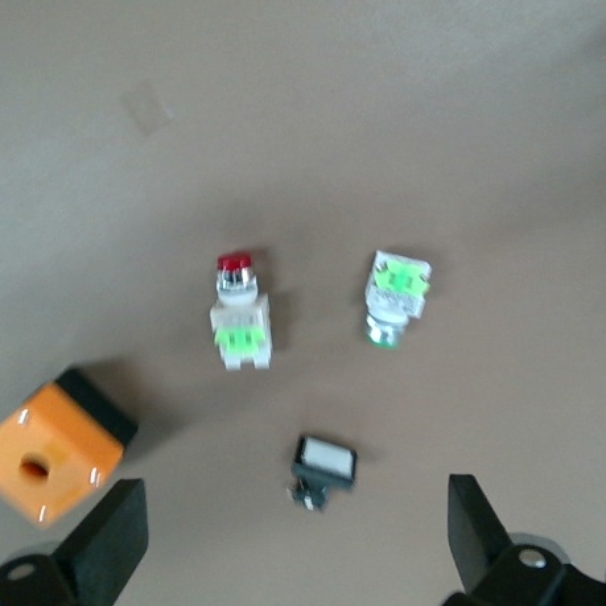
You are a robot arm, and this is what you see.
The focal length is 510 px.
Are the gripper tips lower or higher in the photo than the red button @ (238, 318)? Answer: lower
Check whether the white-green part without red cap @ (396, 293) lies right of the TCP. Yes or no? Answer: yes
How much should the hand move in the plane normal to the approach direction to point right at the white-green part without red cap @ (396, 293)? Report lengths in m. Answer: right 0.053m; up 0.047m
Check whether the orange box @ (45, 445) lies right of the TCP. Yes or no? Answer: no
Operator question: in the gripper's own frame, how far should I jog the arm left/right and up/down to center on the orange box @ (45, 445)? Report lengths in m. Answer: left 0.191m; down 0.059m
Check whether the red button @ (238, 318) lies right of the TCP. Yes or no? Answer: no
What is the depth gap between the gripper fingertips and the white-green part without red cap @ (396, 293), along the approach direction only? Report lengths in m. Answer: about 0.186m
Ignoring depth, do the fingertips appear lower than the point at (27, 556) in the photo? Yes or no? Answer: no
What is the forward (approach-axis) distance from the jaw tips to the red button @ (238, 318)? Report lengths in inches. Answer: about 7.7in
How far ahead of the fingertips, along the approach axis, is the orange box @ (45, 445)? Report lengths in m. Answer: about 0.185m
